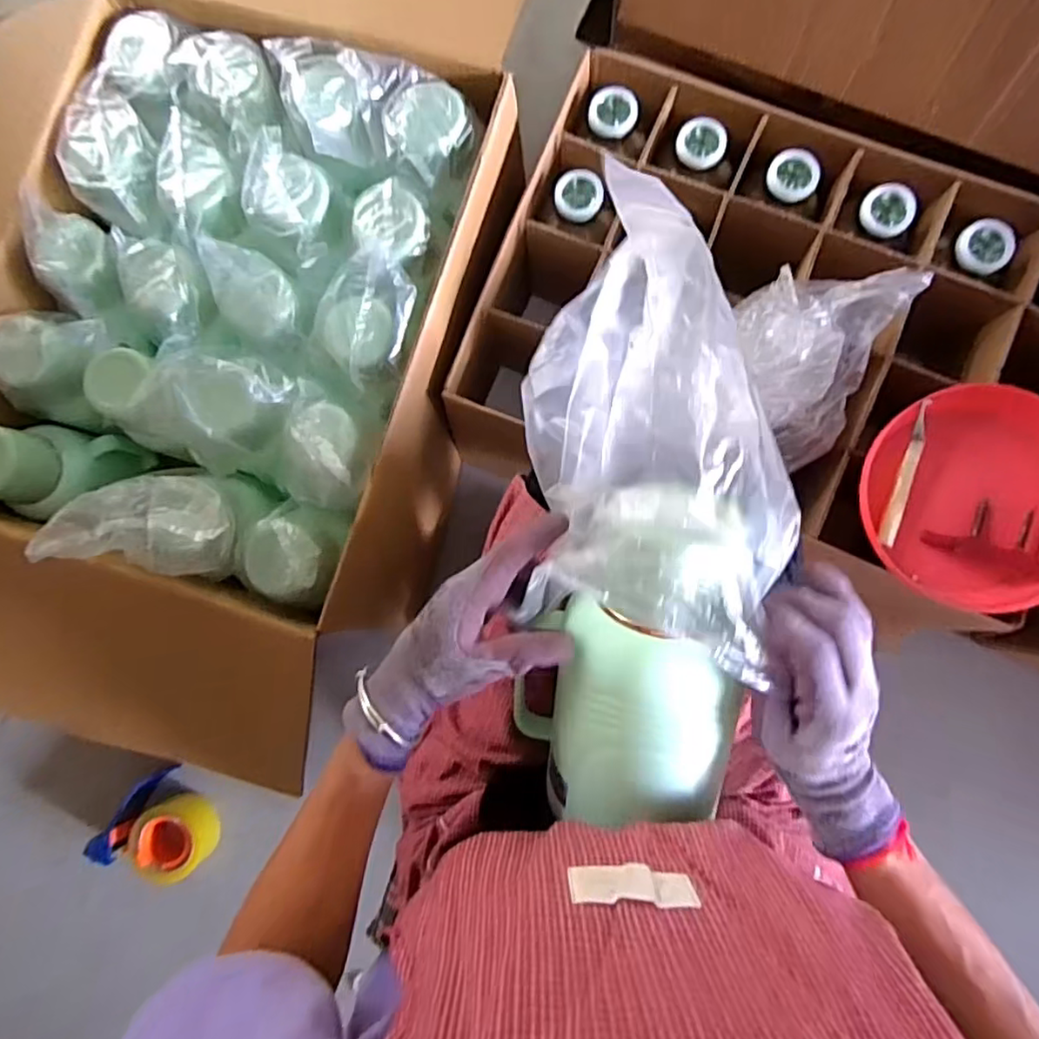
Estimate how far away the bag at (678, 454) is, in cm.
38.7
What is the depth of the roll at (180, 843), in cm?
84.6
